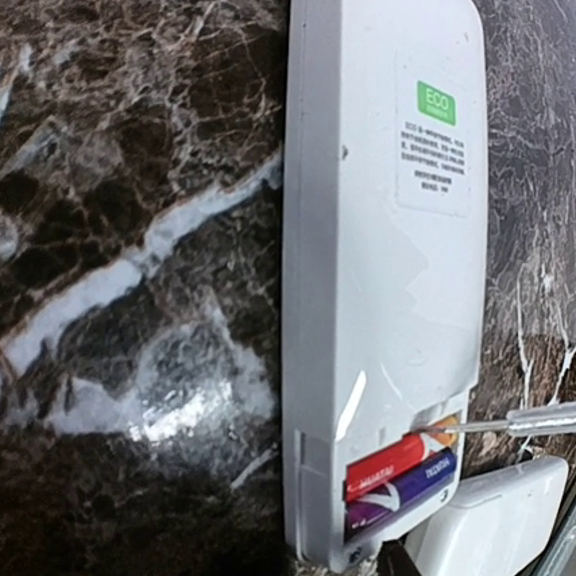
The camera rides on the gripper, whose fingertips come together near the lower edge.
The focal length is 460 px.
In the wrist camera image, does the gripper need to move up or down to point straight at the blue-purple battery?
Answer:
up
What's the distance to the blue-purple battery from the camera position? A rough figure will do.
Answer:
about 9 centimetres
